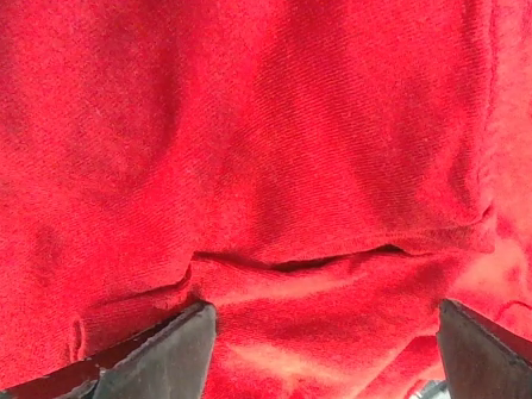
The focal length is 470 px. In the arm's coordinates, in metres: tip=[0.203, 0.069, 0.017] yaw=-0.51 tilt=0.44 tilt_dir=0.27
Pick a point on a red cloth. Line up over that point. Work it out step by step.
Red cloth: at (320, 148)
Spot straight below the gripper: (318, 312)
Error right in the image ≈ -0.003 m
Error up in the image ≈ 0.058 m
Image right, in the arm's axes = (cos(yaw), sin(yaw)) = (cos(-0.51), sin(-0.51)) = (0.873, -0.488)
Image up, in the arm's axes = (-sin(yaw), cos(yaw)) = (0.488, 0.873)
Move = error right × image right + error up × image up = -0.003 × (0.873, -0.488) + 0.058 × (0.488, 0.873) = (0.026, 0.052) m
New position = tip + move = (0.203, 0.069) + (0.026, 0.052) = (0.229, 0.121) m
Length of the move = √(0.026² + 0.052²) = 0.058 m
Already lined up (within 0.02 m)? 0.058 ≥ 0.02, so no
